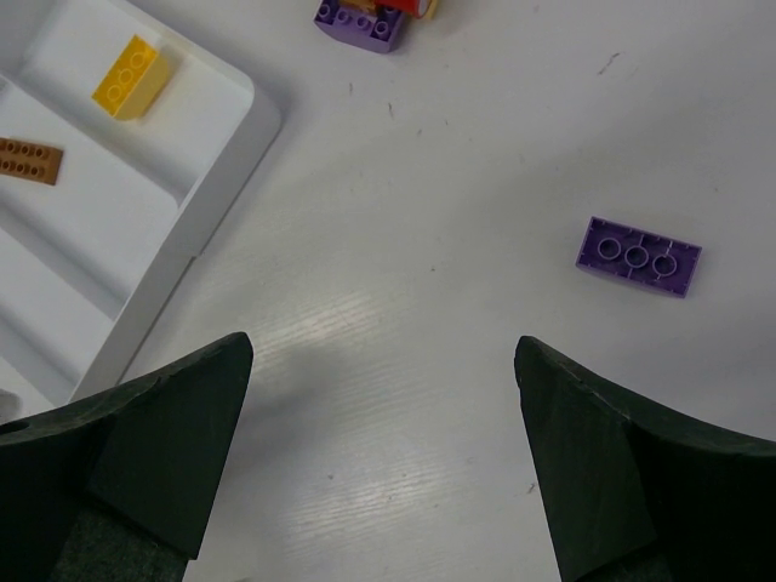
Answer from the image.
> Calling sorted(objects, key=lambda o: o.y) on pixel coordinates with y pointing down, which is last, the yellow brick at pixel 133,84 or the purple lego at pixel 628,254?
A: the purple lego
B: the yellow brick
A
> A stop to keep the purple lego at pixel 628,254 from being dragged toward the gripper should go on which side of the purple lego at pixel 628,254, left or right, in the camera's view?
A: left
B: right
A
